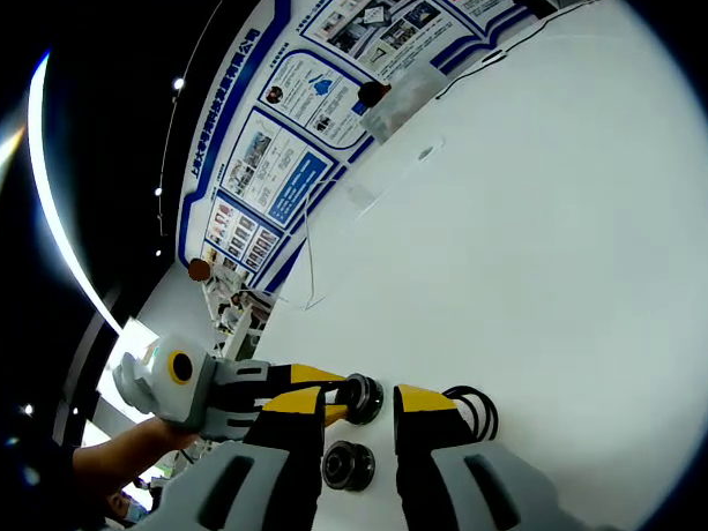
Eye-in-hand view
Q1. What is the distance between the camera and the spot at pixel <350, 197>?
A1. 20.4 in from the camera.

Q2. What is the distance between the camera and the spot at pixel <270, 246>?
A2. 124.4 in from the camera.

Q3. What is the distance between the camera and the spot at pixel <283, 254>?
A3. 127.8 in from the camera.

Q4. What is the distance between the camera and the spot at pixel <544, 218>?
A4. 5.2 in from the camera.

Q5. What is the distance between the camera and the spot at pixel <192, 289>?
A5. 146.3 in from the camera.

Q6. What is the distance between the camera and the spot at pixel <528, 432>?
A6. 2.9 in from the camera.

